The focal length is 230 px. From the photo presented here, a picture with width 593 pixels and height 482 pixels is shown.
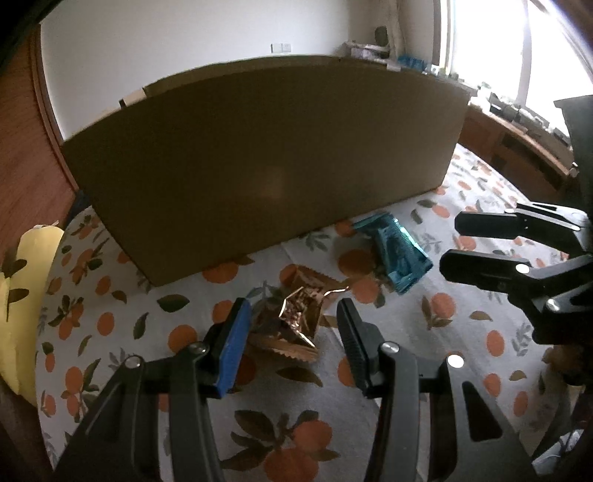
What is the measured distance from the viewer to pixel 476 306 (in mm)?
127

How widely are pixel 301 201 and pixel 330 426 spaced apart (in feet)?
0.449

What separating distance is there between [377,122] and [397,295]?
4.49 inches

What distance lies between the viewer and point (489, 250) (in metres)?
0.160

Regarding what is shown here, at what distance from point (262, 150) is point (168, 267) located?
3.90 inches

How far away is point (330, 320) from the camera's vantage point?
0.132m

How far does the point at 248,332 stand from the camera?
11.1 centimetres

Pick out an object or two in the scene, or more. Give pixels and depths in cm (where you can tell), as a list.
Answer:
- gold foil snack packet (297, 319): 11.4 cm
- orange-print tablecloth (289, 445)

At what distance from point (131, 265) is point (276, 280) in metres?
0.131

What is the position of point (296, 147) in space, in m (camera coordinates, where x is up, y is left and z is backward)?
(0.054, -0.001, -0.115)

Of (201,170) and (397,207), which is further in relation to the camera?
(397,207)

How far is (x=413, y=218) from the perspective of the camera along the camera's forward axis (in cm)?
18.8

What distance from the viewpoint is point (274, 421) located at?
93 mm

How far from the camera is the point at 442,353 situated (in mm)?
110

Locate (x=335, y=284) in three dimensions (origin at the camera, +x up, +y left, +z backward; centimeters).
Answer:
(-2.5, -2.7, -14.8)

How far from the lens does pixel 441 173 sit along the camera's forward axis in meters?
0.199

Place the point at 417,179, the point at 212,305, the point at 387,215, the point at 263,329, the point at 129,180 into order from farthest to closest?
the point at 417,179
the point at 387,215
the point at 212,305
the point at 263,329
the point at 129,180

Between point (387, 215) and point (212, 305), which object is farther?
point (387, 215)
